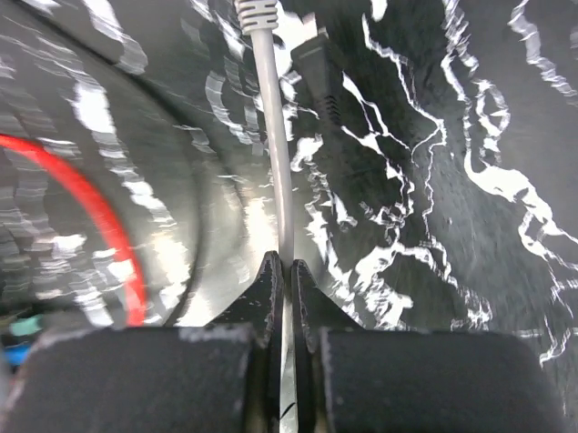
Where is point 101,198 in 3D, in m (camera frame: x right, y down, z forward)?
(-0.128, -0.012, 0.244)

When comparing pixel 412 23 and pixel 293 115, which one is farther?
pixel 293 115

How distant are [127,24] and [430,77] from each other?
0.559 feet

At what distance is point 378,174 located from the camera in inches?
7.78

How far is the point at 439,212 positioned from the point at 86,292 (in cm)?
25.9

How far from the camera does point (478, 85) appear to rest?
0.174 m

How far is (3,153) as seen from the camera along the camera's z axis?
9.90 inches

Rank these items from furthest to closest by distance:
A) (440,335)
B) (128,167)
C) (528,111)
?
1. (128,167)
2. (528,111)
3. (440,335)

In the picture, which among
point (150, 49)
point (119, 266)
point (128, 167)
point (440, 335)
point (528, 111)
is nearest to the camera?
point (440, 335)

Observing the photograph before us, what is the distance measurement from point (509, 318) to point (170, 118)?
233mm

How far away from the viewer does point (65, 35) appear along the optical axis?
21.4 centimetres

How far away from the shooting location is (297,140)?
202 millimetres

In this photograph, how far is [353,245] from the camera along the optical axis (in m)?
0.213

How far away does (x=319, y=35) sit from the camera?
0.183 m

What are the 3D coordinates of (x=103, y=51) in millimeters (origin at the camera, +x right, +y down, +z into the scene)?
(-110, -98, 212)

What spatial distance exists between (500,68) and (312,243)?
133mm

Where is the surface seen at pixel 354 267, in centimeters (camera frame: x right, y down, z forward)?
(4.0, 3.1, 21.7)

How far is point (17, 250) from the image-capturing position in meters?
0.276

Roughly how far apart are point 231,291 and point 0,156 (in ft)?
0.624

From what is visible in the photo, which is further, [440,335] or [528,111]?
[528,111]

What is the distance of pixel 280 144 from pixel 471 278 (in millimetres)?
144

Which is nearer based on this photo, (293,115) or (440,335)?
(440,335)

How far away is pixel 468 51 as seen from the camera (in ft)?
0.559
